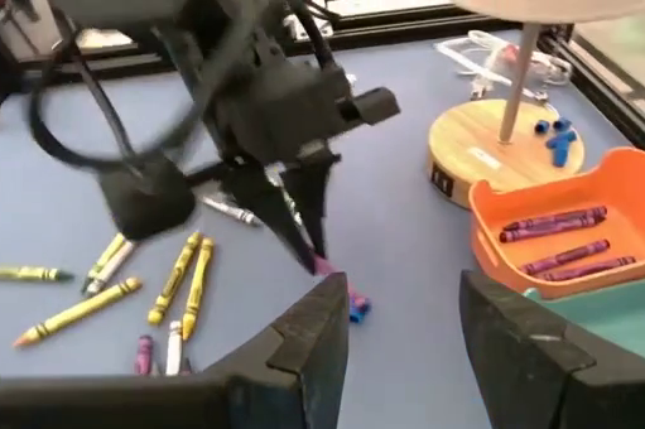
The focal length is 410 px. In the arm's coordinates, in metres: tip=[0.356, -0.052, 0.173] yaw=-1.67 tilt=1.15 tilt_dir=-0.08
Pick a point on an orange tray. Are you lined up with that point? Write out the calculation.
Orange tray: pixel (598, 234)
Spot straight below the gripper: below the picture
Error right in the picture: about 0.176 m
Error up in the picture: about 0.169 m
Picture right, in the arm's axes = (cos(yaw), sin(yaw)) = (cos(-1.67), sin(-1.67)) = (-0.099, -0.995)
Picture up, in the arm's axes = (-sin(yaw), cos(yaw)) = (0.995, -0.099)
Move = error right * picture right + error up * picture up = 0.176 * (-0.099, -0.995) + 0.169 * (0.995, -0.099) = (0.151, -0.192) m
Goal = tip + move = (0.356, -0.052) + (0.151, -0.192) = (0.507, -0.244) m
Length of the move = sqrt(0.151^2 + (-0.192)^2) = 0.244 m
Lined up (within 0.02 m)? 0.244 >= 0.02, so no
